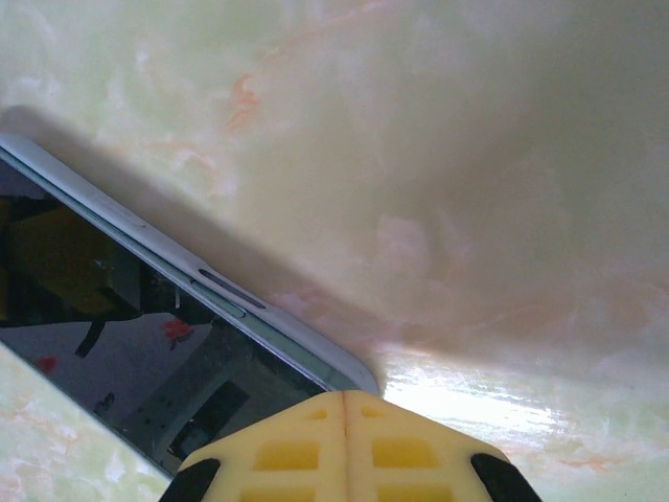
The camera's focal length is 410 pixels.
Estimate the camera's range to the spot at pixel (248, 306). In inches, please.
4.6 inches from the camera.
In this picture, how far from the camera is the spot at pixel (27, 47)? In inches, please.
The camera is 5.0 inches from the spot at pixel (27, 47).
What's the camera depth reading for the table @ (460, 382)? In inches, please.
It's 4.3 inches away.
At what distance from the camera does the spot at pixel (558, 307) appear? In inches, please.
About 3.8 inches.
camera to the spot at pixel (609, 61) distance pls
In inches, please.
I'd estimate 3.3 inches.
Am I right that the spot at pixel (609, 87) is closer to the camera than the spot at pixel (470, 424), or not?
Yes.
